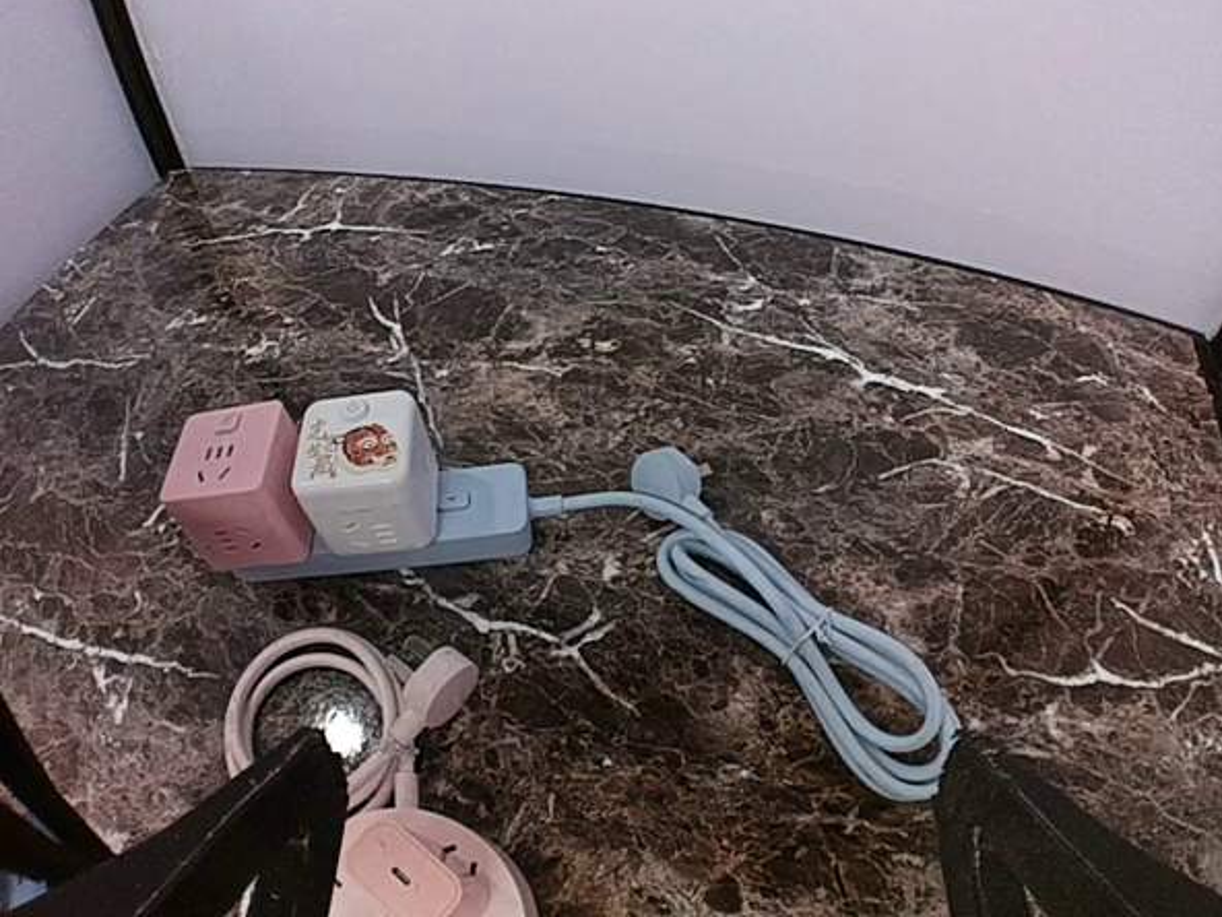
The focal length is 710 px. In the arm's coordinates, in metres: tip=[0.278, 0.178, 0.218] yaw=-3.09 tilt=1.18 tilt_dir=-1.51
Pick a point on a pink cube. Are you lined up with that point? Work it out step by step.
Pink cube: pixel (228, 492)
Going straight down, the gripper lands at: (655, 889)
Error right in the picture ≈ -0.191 m
Error up in the picture ≈ 0.141 m
Picture right, in the arm's axes = (cos(yaw), sin(yaw)) = (cos(-3.09), sin(-3.09)) = (-0.999, -0.052)
Picture up, in the arm's axes = (-sin(yaw), cos(yaw)) = (0.052, -0.999)
Move = error right · picture right + error up · picture up = -0.191 · (-0.999, -0.052) + 0.141 · (0.052, -0.999) = (0.198, -0.131) m
Target = tip + move = (0.278, 0.178) + (0.198, -0.131) = (0.476, 0.047) m
Distance to move = √(0.198² + (-0.131)²) = 0.237 m
Lined up (within 0.02 m)? 0.237 ≥ 0.02, so no
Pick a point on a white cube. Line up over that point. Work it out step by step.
White cube: pixel (364, 467)
Going straight down, the gripper lands at: (655, 889)
Error right in the picture ≈ -0.124 m
Error up in the picture ≈ 0.156 m
Picture right, in the arm's axes = (cos(yaw), sin(yaw)) = (cos(-3.09), sin(-3.09)) = (-0.999, -0.052)
Picture up, in the arm's axes = (-sin(yaw), cos(yaw)) = (0.052, -0.999)
Move = error right · picture right + error up · picture up = -0.124 · (-0.999, -0.052) + 0.156 · (0.052, -0.999) = (0.132, -0.149) m
Target = tip + move = (0.278, 0.178) + (0.132, -0.149) = (0.410, 0.029) m
Distance to move = √(0.132² + (-0.149)²) = 0.199 m
Lined up before moving (within 0.02 m)? 0.199 ≥ 0.02, so no
